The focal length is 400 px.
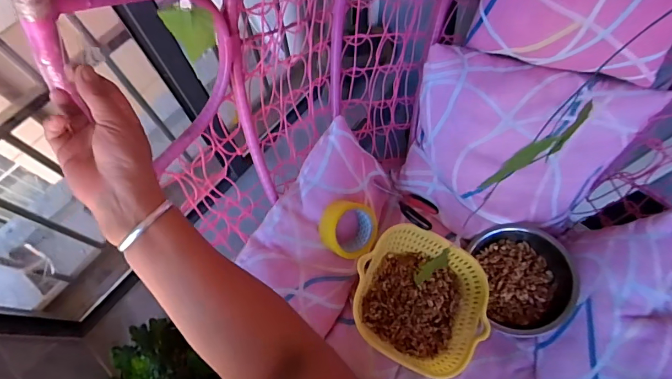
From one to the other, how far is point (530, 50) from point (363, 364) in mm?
647

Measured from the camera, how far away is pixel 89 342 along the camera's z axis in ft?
3.388

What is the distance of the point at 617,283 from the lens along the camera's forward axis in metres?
0.689

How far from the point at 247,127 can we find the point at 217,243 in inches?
8.29

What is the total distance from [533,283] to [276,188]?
540 millimetres

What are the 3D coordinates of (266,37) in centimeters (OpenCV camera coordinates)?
(-10.9, -23.9, 61.0)

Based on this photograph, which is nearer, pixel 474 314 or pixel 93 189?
pixel 93 189

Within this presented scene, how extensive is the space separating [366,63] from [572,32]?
0.365 metres

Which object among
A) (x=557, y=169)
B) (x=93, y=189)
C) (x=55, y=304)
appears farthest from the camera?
(x=55, y=304)

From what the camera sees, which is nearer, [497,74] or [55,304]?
[497,74]

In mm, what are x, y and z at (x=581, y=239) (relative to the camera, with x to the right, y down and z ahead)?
(472, 95, 770)

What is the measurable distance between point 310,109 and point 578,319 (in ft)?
2.041

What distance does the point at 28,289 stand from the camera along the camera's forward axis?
1.358 m

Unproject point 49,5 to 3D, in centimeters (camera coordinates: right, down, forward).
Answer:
(-24.4, -15.7, 32.8)

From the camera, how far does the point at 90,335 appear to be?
1043 millimetres

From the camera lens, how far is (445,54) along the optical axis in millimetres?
760

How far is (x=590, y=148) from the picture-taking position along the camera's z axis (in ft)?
2.472

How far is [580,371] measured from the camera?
68.8 cm

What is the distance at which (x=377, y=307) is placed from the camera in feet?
2.529

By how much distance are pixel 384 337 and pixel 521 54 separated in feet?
1.914

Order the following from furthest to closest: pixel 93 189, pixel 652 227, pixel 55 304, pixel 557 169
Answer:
pixel 55 304 > pixel 557 169 > pixel 652 227 > pixel 93 189

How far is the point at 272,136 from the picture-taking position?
2.469 feet

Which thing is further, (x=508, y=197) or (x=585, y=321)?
(x=508, y=197)
